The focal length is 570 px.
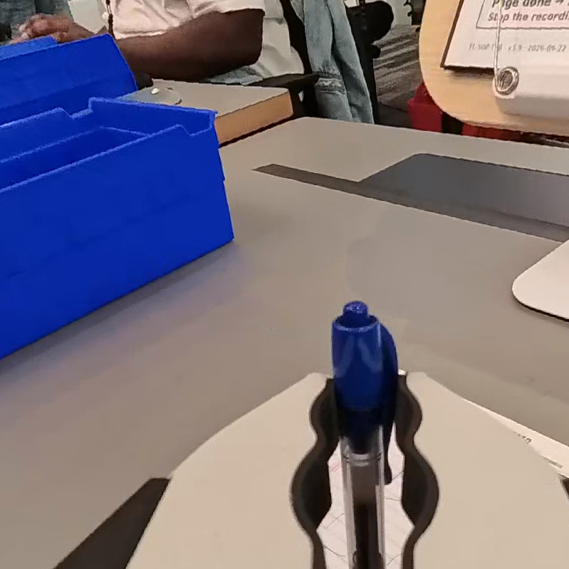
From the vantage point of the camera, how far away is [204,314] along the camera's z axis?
436 millimetres

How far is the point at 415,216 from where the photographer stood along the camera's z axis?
51.4 centimetres

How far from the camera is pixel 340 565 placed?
0.213 metres

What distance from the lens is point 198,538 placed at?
0.079 m

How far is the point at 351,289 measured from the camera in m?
0.422

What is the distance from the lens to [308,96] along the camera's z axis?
4.871ft

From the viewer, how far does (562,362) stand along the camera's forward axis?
0.980 feet

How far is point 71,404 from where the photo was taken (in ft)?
1.205

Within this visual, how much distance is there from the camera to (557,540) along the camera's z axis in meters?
0.071
